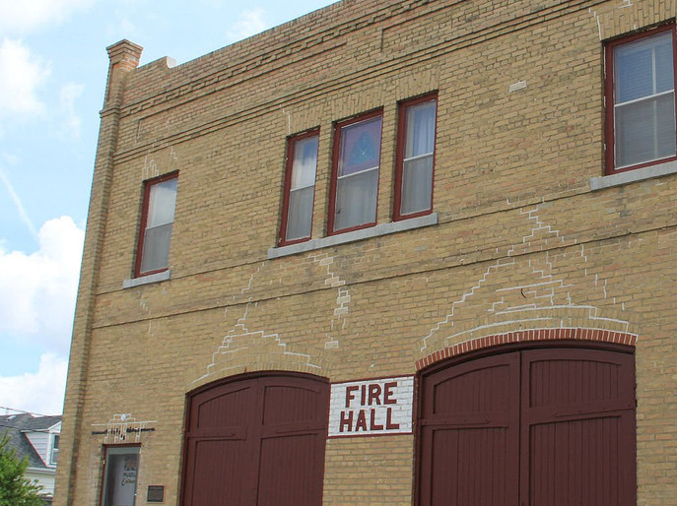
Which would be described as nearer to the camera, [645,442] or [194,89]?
[645,442]

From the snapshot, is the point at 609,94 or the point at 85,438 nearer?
the point at 609,94

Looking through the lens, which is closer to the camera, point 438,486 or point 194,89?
point 438,486

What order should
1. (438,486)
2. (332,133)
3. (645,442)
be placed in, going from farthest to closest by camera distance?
1. (332,133)
2. (438,486)
3. (645,442)

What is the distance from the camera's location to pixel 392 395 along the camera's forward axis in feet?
38.7

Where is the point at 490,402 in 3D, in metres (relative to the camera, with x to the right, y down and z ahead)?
(1.68, 1.65, 10.98)

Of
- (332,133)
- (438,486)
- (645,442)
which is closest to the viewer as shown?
(645,442)

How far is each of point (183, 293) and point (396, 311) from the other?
4170mm

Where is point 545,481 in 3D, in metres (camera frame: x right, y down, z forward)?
(2.15, 2.38, 10.28)

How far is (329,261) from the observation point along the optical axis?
1303 centimetres

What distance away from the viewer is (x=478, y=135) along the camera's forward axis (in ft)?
39.0

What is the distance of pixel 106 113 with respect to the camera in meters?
17.5

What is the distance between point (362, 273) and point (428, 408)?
2.00m

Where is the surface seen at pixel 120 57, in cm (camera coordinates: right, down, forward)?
(-381, -342, 1769)

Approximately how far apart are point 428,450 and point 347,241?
116 inches

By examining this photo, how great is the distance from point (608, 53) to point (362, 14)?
390 centimetres

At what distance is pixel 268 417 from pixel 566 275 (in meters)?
4.77

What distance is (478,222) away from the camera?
11.5m

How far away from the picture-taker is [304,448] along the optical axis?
41.9ft

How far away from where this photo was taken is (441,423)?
11.3 m

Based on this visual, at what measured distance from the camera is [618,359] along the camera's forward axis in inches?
394

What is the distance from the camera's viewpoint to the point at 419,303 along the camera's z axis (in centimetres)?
1182

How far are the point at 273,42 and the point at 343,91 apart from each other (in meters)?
1.80
